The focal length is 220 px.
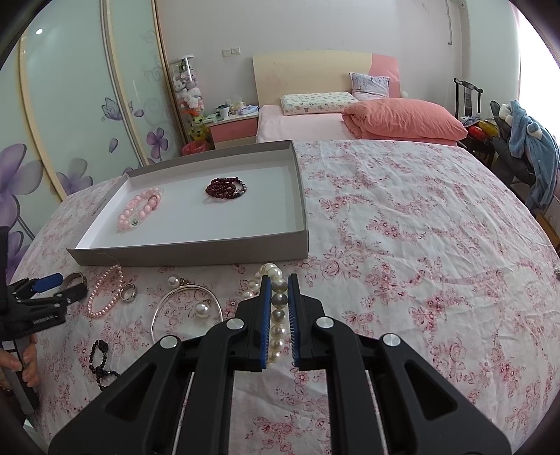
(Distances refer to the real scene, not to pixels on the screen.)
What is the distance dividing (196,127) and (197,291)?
2.092 m

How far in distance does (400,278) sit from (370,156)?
0.239 metres

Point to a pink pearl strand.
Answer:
[105, 294]

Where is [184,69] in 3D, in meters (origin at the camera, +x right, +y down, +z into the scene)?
(-0.884, -1.471, 1.465)

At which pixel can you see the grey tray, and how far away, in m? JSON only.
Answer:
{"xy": [196, 250], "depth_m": 0.178}

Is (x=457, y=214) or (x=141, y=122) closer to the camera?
(x=457, y=214)

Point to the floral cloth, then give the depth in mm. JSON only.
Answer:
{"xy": [420, 245], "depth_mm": 182}

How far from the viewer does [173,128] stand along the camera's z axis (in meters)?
1.830

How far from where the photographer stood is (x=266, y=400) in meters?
0.107

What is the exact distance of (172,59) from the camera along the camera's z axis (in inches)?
58.60

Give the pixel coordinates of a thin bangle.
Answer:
(165, 305)

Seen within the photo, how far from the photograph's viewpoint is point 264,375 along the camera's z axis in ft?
0.395

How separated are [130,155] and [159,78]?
0.938 metres

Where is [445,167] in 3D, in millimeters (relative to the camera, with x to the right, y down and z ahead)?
(300, -108, 294)

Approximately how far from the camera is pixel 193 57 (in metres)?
1.487

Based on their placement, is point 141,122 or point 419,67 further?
point 419,67

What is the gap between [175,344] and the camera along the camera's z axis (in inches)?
2.46

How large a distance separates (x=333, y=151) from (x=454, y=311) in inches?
12.08

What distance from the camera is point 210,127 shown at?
69.26 inches

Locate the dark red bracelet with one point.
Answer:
(226, 187)

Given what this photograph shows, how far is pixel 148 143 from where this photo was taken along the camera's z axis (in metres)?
1.433

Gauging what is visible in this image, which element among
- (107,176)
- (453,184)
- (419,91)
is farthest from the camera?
(419,91)

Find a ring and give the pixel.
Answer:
[128, 291]
